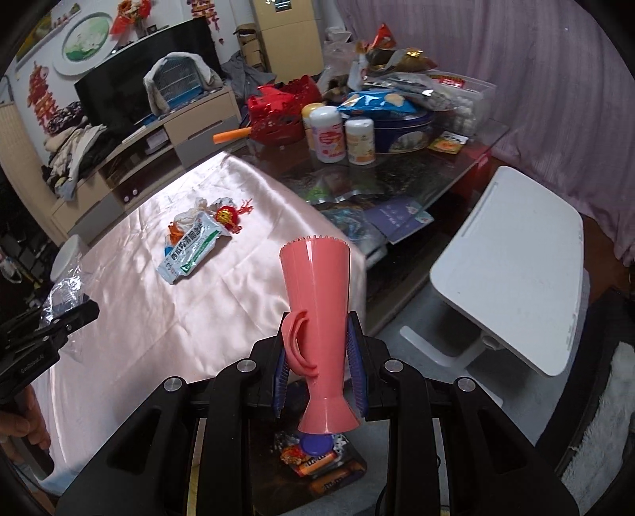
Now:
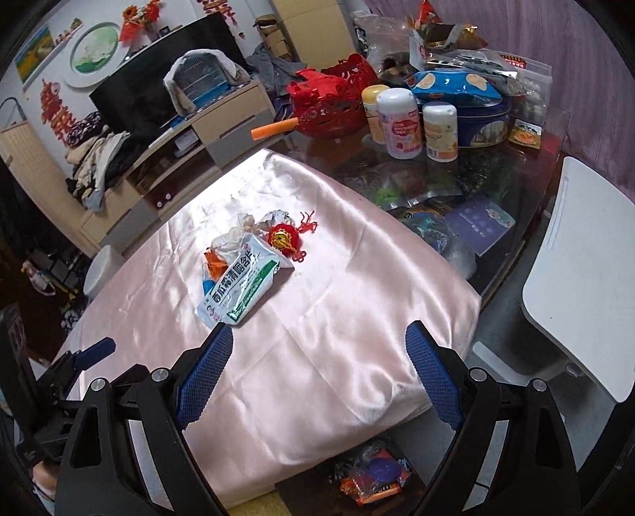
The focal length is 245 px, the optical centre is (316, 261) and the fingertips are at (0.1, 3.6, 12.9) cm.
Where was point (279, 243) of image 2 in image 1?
[222, 219]
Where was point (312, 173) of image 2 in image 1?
[255, 171]
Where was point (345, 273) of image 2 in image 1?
[266, 240]
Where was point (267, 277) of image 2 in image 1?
[211, 241]
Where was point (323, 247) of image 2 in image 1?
[254, 224]
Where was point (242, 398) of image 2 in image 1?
[185, 327]
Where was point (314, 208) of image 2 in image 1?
[252, 197]
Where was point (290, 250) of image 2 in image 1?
[230, 225]
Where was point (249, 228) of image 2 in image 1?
[202, 208]
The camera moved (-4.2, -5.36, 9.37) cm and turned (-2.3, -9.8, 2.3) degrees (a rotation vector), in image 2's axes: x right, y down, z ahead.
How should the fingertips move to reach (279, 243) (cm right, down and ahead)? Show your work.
Same point in image 1: (222, 219)
Lens distortion: too large to triangulate
Depth by eye ~ 27.5 cm
Right of the camera = (x - centre x) * depth / focal length = (279 - 316) * 27.5 / 245 = -4.2 cm
Down from the camera = (y - centre y) * depth / focal length = (243 - 261) * 27.5 / 245 = -2.0 cm
From the fingertips = (right, down, depth) - fingertips = (-4.2, -2.0, 27.5) - (0.1, 3.6, 12.9) = (-4.3, -5.6, 14.6) cm
Is that point where the fingertips would close? no
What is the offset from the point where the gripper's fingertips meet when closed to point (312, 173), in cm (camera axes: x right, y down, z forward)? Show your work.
Same point in image 1: (255, 171)
Lens distortion: too large to triangulate
Depth by eye ~ 33.9 cm
Right of the camera ~ -0.6 cm
Down from the camera ~ -12.8 cm
From the fingertips = (right, down, depth) - fingertips = (-0.6, -12.8, 33.9) - (0.1, 3.6, 12.9) = (-0.7, -16.4, 21.0) cm
Is that point where the fingertips would close? no
